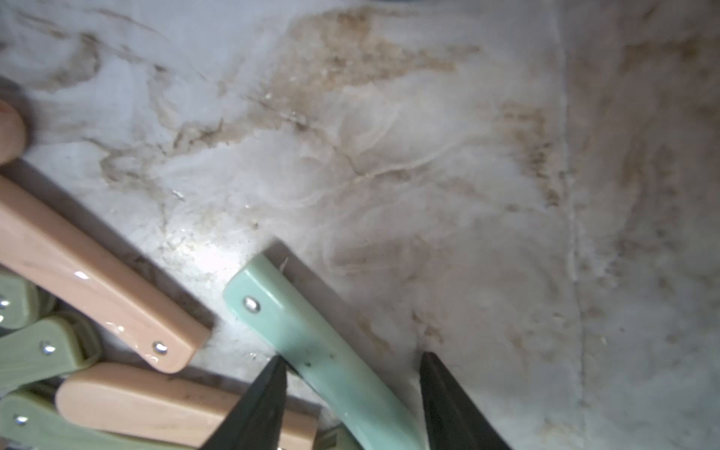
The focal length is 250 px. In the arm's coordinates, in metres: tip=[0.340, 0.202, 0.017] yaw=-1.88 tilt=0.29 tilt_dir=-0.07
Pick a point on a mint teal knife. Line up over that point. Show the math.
Mint teal knife: at (296, 331)
Going straight down, the gripper lands at: (355, 367)
Offset right in the image ≈ -0.019 m
Offset up in the image ≈ 0.019 m
Image right, in the arm's axes = (cos(yaw), sin(yaw)) = (cos(-1.88), sin(-1.88)) = (-0.304, -0.953)
Image up, in the arm's axes = (-sin(yaw), cos(yaw)) = (0.953, -0.304)
Move = offset right × image right + offset up × image up = -0.019 × (-0.304, -0.953) + 0.019 × (0.953, -0.304) = (0.024, 0.012) m
New position = tip + move = (0.340, 0.202) + (0.024, 0.012) = (0.364, 0.214) m
Length of the move = √(0.024² + 0.012²) = 0.027 m
Lined up before moving (within 0.02 m)? 0.027 ≥ 0.02, so no
